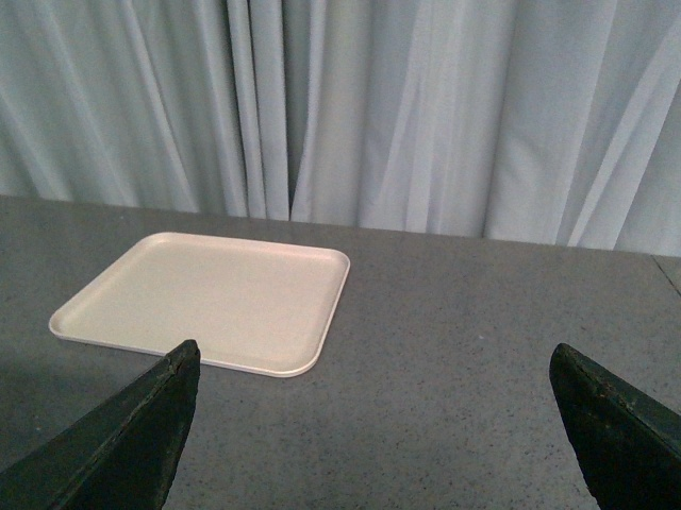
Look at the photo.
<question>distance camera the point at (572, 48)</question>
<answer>Roughly 0.454 m</answer>
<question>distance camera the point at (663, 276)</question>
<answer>Roughly 0.556 m</answer>
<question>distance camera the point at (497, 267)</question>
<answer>Roughly 0.574 m</answer>
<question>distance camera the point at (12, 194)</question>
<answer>Roughly 0.798 m</answer>
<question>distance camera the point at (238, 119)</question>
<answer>Roughly 0.619 m</answer>
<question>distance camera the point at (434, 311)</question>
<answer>Roughly 0.492 m</answer>
